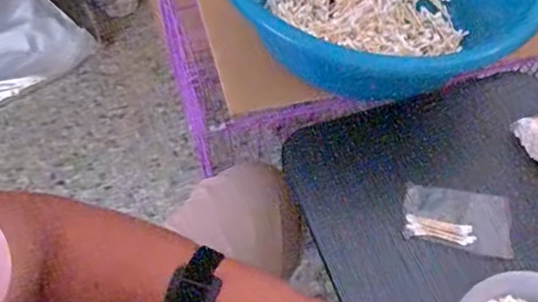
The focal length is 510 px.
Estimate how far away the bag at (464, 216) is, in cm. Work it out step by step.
Endpoints: (402, 210), (511, 226)
Real size ≈ 12.7 cm
Apparent size = √((511 − 402)² + (226 − 210)²) = 110 px
Depth = focal length × real size / apparent size = 510 × 12.7 / 110 = 58.9 cm
